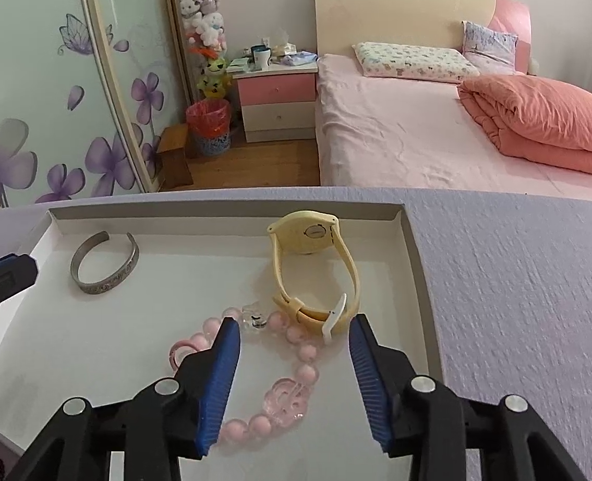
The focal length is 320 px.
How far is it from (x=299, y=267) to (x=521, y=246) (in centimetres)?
19.2

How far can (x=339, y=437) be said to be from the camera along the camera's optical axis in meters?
0.141

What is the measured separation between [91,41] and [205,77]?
859mm

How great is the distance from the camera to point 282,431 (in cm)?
14.5

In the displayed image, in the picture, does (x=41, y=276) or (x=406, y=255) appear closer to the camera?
(x=406, y=255)

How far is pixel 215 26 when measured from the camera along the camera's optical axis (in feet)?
5.005

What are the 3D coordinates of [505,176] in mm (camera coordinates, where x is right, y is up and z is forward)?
(642, 197, 822)

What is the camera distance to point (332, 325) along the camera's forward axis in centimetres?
16.6

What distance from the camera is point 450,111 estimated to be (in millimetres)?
1139

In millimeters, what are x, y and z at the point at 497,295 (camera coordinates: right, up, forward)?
(145, -39, 196)

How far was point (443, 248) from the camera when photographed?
23.3 centimetres

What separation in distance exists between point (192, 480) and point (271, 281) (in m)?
0.137

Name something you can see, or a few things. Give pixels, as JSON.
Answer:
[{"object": "pink bead bracelet", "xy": [285, 403]}]

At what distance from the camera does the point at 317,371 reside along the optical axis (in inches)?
6.49

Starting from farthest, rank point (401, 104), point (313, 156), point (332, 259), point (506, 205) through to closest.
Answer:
point (313, 156)
point (401, 104)
point (506, 205)
point (332, 259)

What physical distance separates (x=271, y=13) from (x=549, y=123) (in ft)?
5.365

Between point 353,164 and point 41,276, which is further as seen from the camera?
point 353,164

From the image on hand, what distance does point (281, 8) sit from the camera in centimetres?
157.9
